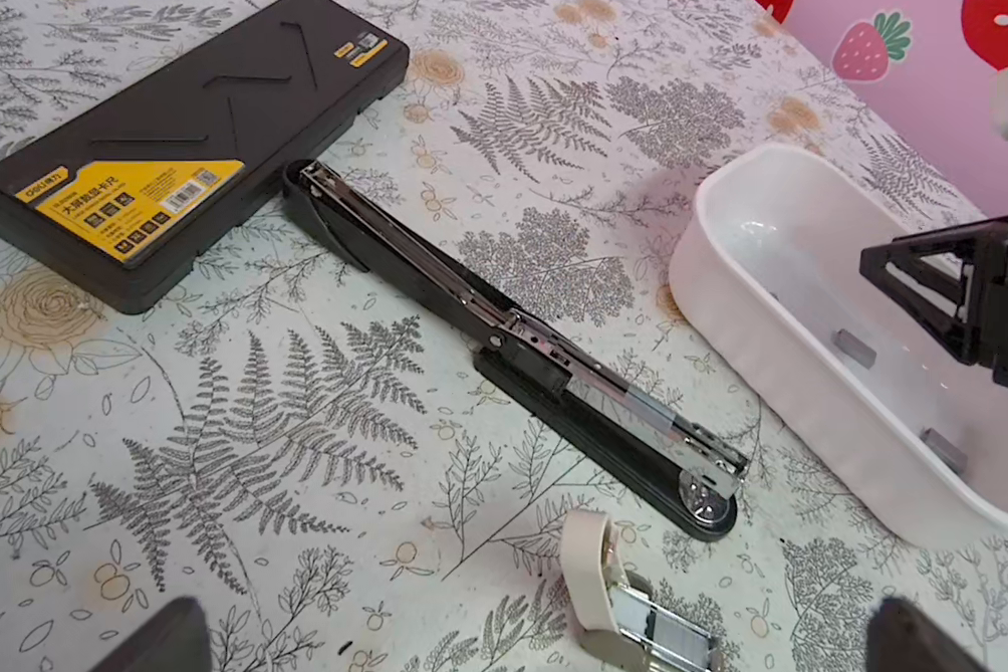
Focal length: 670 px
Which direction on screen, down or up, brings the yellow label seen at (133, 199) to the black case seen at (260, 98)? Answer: Up.
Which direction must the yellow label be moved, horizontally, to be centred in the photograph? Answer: Right.
